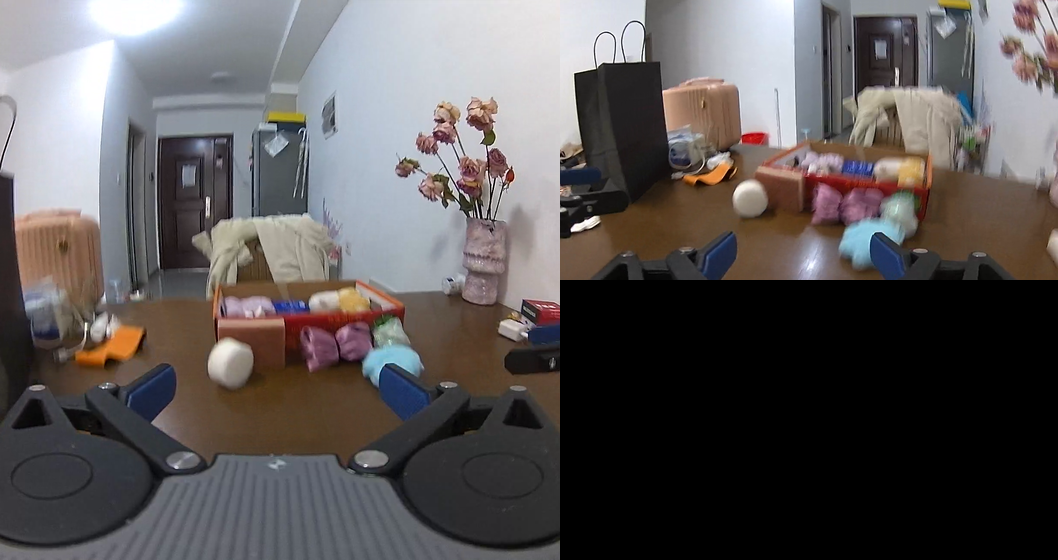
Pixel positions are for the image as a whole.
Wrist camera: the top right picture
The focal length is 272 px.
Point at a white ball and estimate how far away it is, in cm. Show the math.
Location: (749, 198)
Opposite edges: (746, 179), (753, 217)
Size in pixels = √((753 - 746)² + (217 - 179)²) = 39 px
True size ≈ 6.9 cm
Distance from the camera = focal length × true size / size in pixels = 272 × 6.9 / 39 = 48.1 cm
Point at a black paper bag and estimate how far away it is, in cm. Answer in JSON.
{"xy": [621, 124], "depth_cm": 50.5}
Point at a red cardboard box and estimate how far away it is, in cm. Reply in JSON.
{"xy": [783, 159], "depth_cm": 61.8}
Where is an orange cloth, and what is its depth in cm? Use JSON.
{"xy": [709, 176], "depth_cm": 67.1}
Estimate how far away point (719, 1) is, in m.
2.984
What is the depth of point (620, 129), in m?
0.502
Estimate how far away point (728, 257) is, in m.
0.116
